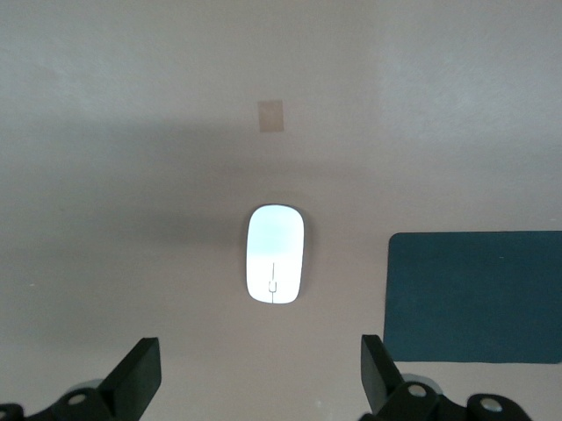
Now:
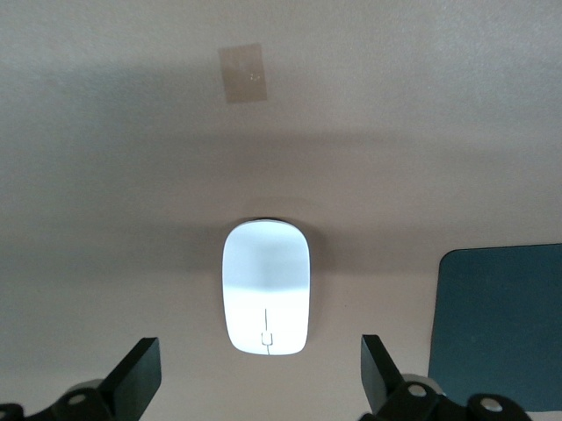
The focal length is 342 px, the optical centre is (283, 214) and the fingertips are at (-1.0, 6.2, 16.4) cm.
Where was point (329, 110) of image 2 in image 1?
[320, 143]
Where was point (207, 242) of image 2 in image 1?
[237, 219]
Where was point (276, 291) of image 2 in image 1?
[281, 251]
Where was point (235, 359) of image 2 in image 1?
[249, 307]
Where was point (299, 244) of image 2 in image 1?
[298, 220]
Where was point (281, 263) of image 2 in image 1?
[285, 232]
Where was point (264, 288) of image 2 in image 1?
[273, 248]
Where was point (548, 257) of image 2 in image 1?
[459, 241]
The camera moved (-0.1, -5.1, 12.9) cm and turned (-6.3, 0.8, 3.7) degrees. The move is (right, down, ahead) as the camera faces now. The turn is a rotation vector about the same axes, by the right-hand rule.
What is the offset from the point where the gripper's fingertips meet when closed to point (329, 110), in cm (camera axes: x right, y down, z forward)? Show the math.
Same point in image 1: (320, 143)
Lens distortion: small
Corrected for the turn = (320, 143) rotated by (6.3, -0.8, -3.7) degrees = (310, 101)
Parallax in x = 310 - 329 = -19 px
Pixels from centre = 310 - 283 = 27 px
Depth = (focal length * move right - pixels from centre * move ahead) / parallax = (342 * (-0.1) - 27 * 12.9) / (-19) = (-34.2 - 348.3) / (-19) = -382.5 / (-19) = 20.1 cm
Right of the camera = (x - centre x) * depth / focal length = (329 - 283) * 20.1 / 342 = 2.7 cm
Down from the camera = (y - centre y) * depth / focal length = (110 - 214) * 20.1 / 342 = -6.1 cm
From the fingertips = (right, down, depth) - fingertips = (2.7, -6.1, 20.1) - (-1.0, 6.2, 16.4) = (3.7, -12.3, 3.7) cm
Between the fingers? no
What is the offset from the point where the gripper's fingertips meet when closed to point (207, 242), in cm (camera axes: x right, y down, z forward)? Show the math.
Same point in image 1: (237, 219)
Lens distortion: small
Corrected for the turn = (237, 219) rotated by (6.3, -0.8, -3.7) degrees = (231, 184)
Parallax in y = 184 - 242 = -58 px
Pixels from centre = 184 - 214 = -30 px
Depth = (focal length * move down - pixels from centre * move ahead) / parallax = (342 * (-5.1) - (-30) * 12.9) / (-58) = (-1744.2 - (-387)) / (-58) = -1357.2 / (-58) = 23.4 cm
Right of the camera = (x - centre x) * depth / focal length = (207 - 283) * 23.4 / 342 = -5.2 cm
Down from the camera = (y - centre y) * depth / focal length = (242 - 214) * 23.4 / 342 = 1.9 cm
From the fingertips = (right, down, depth) - fingertips = (-5.2, 1.9, 23.4) - (-1.0, 6.2, 16.4) = (-4.2, -4.3, 7.0) cm
Between the fingers? no
